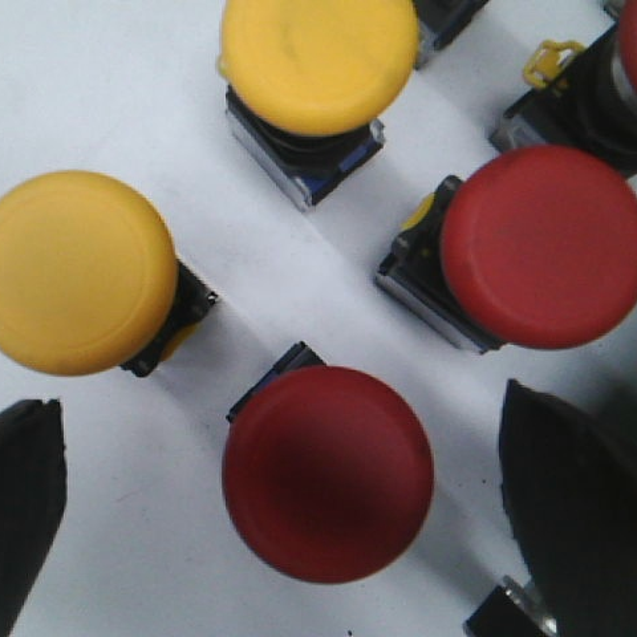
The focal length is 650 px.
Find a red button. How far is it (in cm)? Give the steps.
Position in the image: (328, 463)
Opposite edges: (327, 366), (327, 581)
Span in the image = 581 − 366 = 215 px
True span ≈ 3.7 cm
Distance = focal length × true span / span in the image = 650 × 3.7 / 215 = 11.2 cm
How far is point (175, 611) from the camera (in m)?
0.186
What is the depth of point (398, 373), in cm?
19.2
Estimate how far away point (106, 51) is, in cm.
20.0
